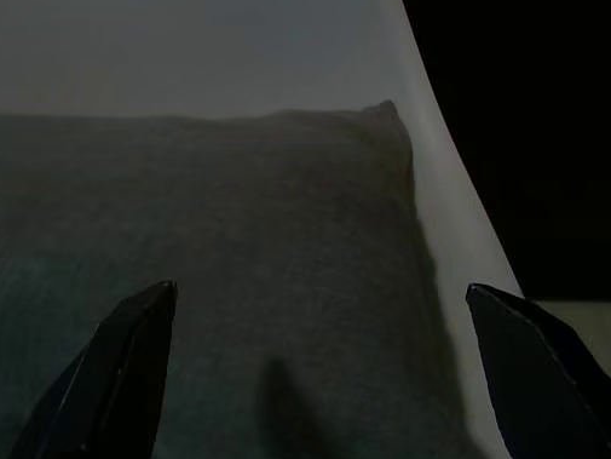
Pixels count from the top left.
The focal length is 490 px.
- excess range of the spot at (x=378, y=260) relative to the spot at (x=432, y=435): 1.7 inches.
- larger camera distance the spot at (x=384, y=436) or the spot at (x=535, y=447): The spot at (x=384, y=436).
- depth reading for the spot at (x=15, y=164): 8.5 inches.
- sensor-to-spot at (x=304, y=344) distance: 6.6 inches.
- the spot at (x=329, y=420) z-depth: 6.3 inches.
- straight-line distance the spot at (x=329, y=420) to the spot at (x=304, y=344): 1.0 inches.
